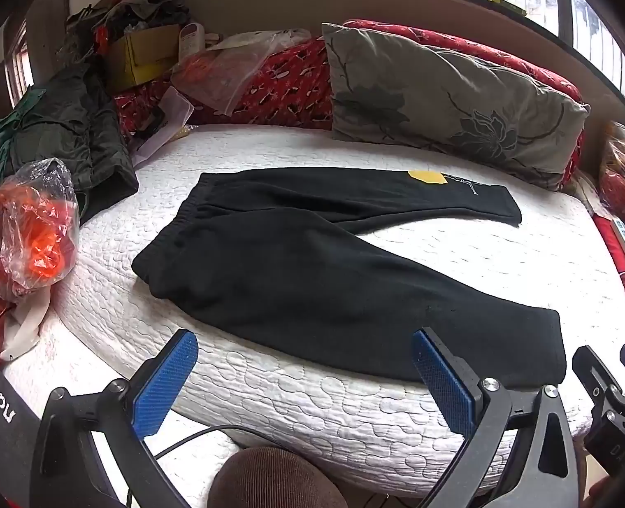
1. What's the distance from my viewpoint to the spot at <457, 396>?
0.064 m
2. What's the z-distance of the spot at <399, 404> from the camera?
0.199 m
3. Looking at this photo, is the spot at <284, 347> farther from the camera than the spot at <231, 148>?
no
4. The spot at <301, 285> or the spot at <321, 130>, which one's closer?
the spot at <301, 285>
5. From where this photo was taken, how far away is the spot at <396, 250>?
0.296 m
